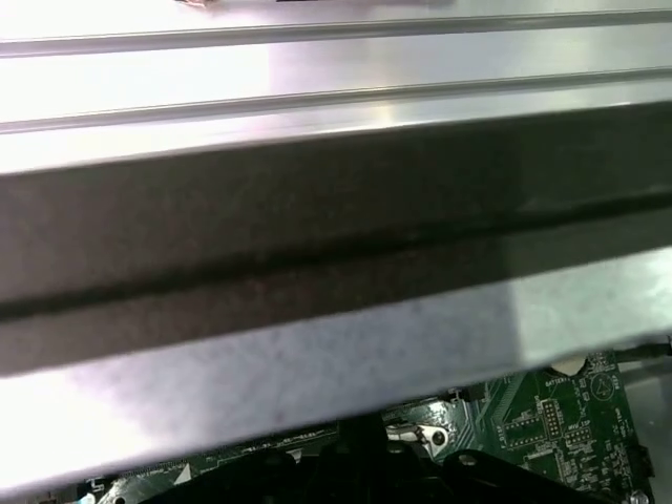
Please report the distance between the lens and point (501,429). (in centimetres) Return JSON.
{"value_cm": 18.1}
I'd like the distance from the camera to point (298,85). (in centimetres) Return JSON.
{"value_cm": 21.4}
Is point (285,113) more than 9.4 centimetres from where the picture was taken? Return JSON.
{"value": true}
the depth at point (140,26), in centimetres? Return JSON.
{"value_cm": 20.3}
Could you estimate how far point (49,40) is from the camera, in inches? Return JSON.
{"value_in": 7.7}
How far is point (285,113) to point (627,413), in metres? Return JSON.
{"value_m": 0.219}
